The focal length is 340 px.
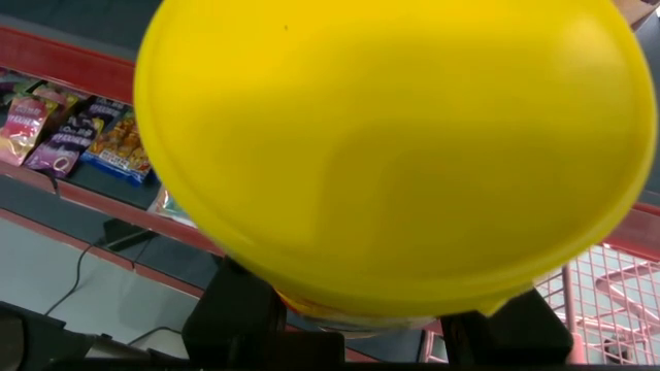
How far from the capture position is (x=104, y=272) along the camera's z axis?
1.149m

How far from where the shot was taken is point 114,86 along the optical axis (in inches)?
11.85

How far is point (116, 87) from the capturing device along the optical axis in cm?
30.1

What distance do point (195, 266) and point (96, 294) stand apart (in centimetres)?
39.5

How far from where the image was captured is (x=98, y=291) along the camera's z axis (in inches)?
44.32

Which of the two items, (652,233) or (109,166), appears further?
(109,166)

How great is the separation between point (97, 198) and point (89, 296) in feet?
2.043

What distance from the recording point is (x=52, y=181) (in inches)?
28.37

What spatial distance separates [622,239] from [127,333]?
4.107ft

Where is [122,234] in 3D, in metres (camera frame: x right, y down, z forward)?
(-0.630, 0.147, 1.048)

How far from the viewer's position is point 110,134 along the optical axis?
73.5cm

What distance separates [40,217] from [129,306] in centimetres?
41.0

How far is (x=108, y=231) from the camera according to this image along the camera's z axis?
3.475 ft

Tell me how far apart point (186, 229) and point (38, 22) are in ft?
1.373

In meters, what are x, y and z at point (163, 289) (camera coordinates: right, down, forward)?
(-0.533, 0.335, 1.112)

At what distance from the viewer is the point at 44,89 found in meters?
0.829

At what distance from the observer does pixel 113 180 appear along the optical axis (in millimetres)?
706

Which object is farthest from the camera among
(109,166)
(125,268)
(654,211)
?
(125,268)

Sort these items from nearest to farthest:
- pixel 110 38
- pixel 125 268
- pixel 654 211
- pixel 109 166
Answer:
pixel 654 211, pixel 110 38, pixel 109 166, pixel 125 268

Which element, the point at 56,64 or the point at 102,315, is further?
the point at 102,315

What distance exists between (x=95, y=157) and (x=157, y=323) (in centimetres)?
62.0

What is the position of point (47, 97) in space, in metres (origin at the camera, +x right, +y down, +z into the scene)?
(-0.660, -0.213, 0.805)

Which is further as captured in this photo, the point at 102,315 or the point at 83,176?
the point at 102,315
